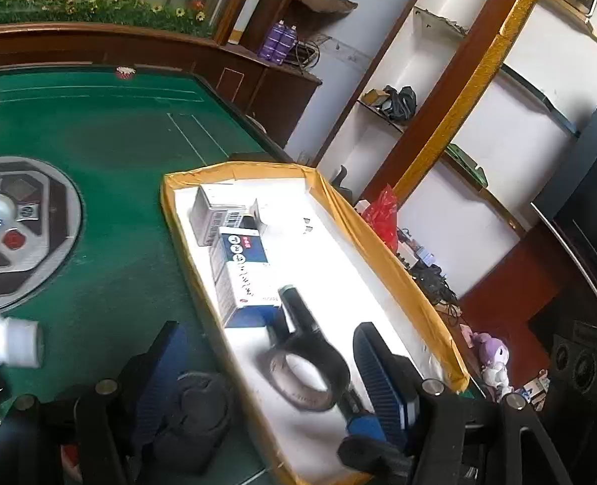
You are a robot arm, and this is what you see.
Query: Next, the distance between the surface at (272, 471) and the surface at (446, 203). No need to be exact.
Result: 46 inches.
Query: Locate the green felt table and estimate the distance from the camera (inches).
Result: (82, 215), 8 inches
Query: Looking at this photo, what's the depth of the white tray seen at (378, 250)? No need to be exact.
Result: 12 inches.
